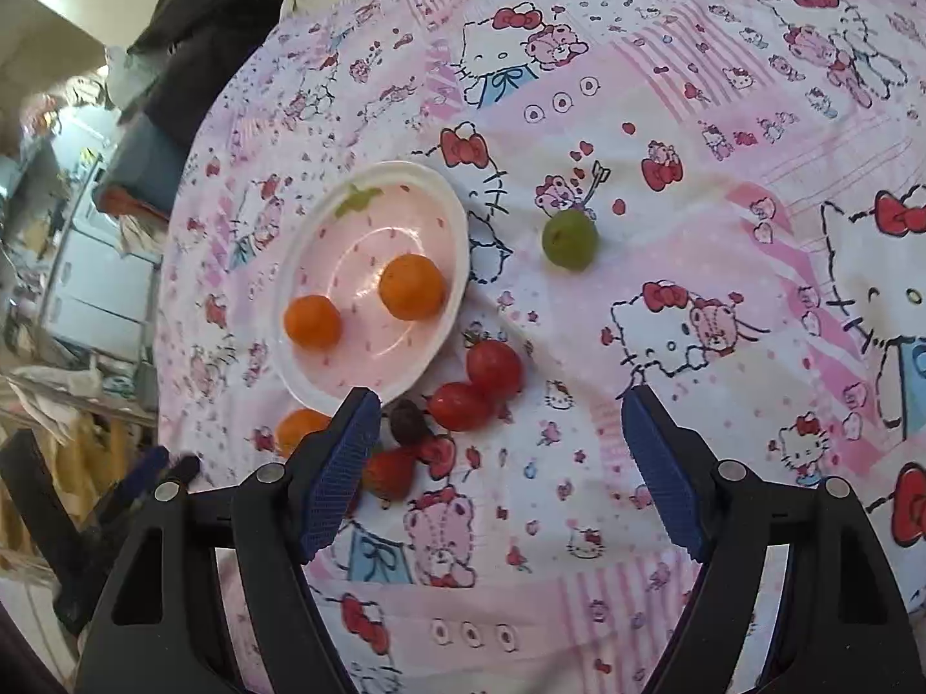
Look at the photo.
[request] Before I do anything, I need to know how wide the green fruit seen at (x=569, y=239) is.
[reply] 33 mm
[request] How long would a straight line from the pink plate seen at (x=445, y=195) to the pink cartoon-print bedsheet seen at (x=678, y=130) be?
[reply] 158 mm
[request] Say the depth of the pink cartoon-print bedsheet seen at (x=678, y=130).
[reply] 207 mm
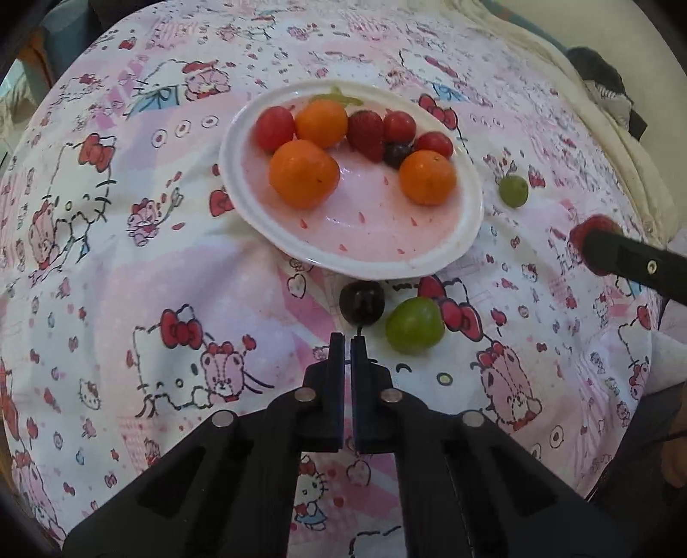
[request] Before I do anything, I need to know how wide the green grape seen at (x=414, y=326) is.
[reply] 33 mm
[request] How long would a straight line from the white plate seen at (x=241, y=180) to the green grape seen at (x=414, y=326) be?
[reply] 130 mm
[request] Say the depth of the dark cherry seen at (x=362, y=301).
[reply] 140 mm
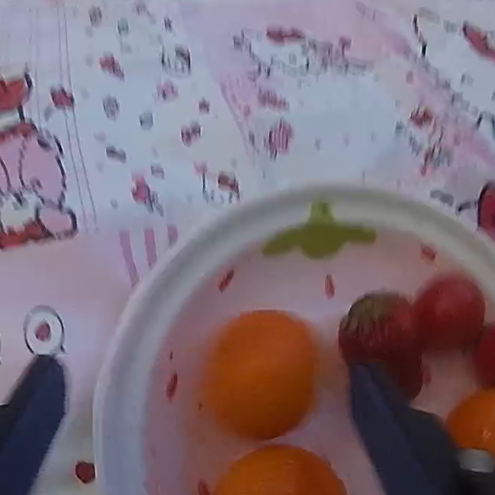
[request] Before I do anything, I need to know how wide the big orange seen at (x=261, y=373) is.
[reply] 39 mm
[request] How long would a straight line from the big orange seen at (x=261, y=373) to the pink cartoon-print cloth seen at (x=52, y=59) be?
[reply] 179 mm
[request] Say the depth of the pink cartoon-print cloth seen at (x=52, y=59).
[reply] 216 mm
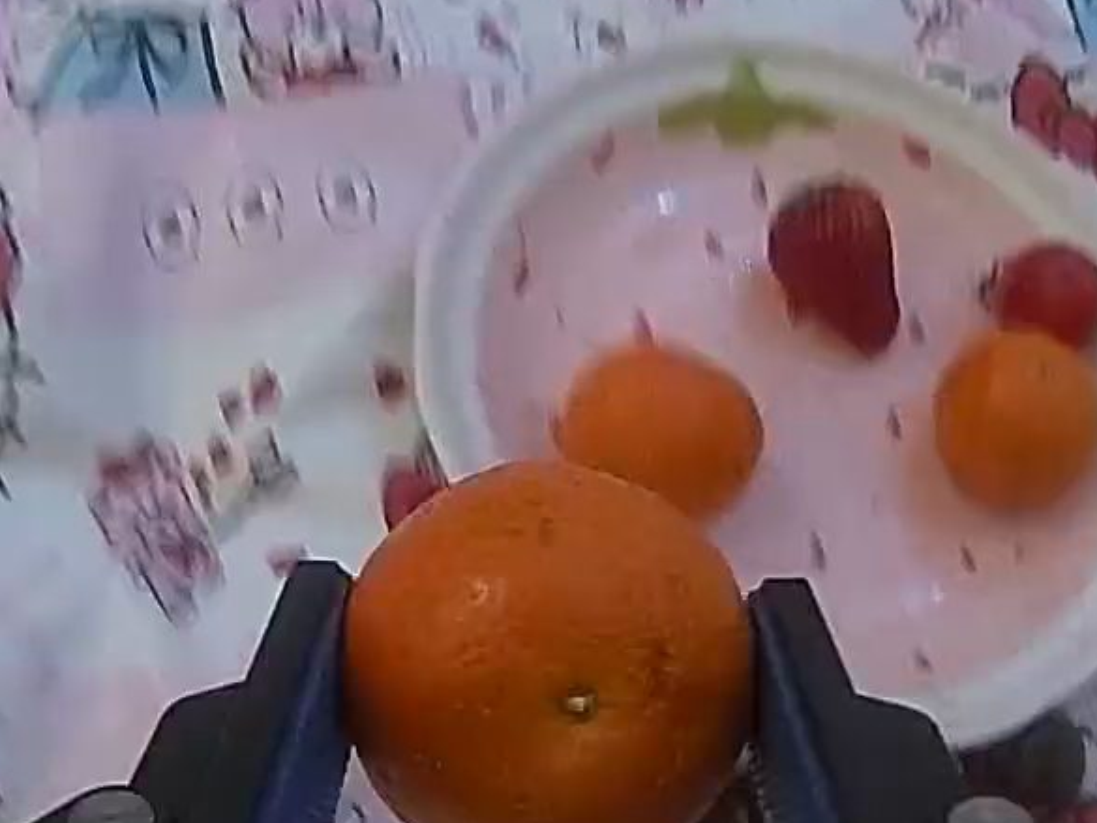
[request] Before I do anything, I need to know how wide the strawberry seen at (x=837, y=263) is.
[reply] 33 mm
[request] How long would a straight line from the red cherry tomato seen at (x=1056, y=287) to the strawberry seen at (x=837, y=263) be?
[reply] 59 mm
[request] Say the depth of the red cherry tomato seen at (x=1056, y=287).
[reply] 279 mm
